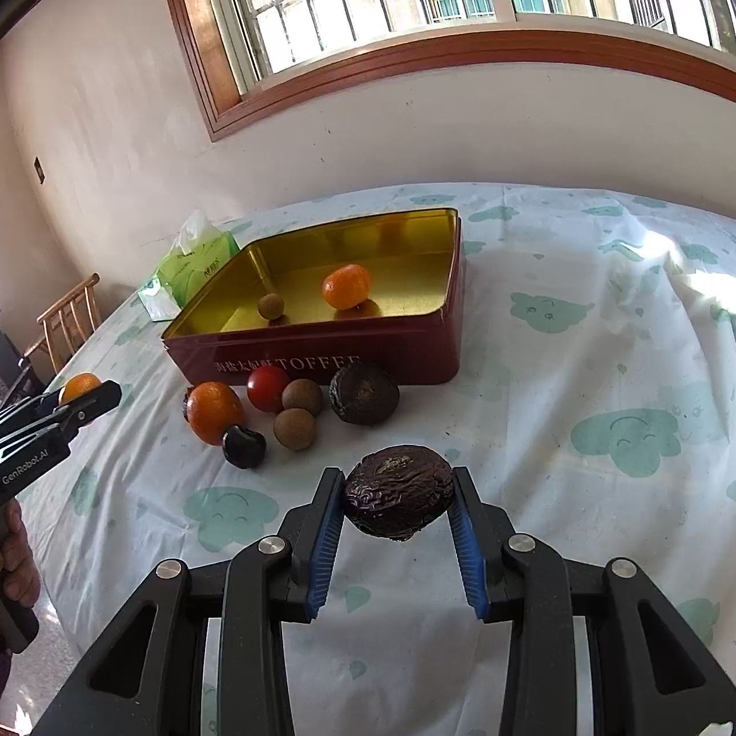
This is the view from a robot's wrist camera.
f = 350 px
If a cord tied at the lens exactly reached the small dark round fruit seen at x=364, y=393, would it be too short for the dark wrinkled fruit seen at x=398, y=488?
no
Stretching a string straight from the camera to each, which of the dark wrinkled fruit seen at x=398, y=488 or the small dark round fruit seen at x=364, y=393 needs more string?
the small dark round fruit
